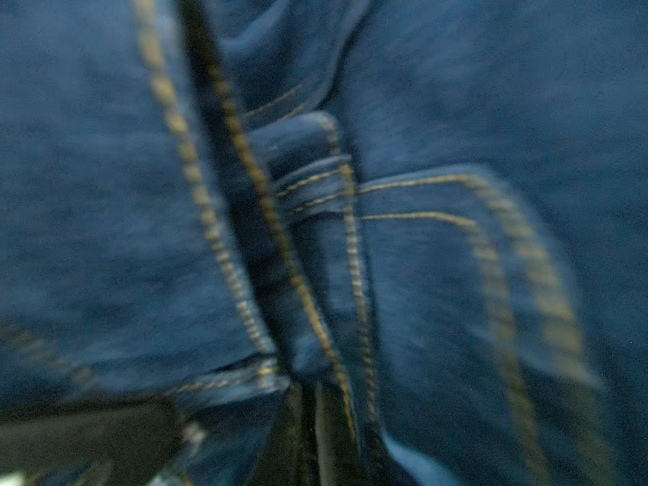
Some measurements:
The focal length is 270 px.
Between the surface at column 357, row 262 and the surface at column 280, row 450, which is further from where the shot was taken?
Of the surface at column 280, row 450 and the surface at column 357, row 262, the camera is farther from the surface at column 357, row 262.
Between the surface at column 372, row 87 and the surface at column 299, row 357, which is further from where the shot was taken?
Of the surface at column 299, row 357 and the surface at column 372, row 87, the camera is farther from the surface at column 299, row 357.
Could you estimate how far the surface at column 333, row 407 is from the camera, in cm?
The scene depth at the surface at column 333, row 407 is 7.8cm.
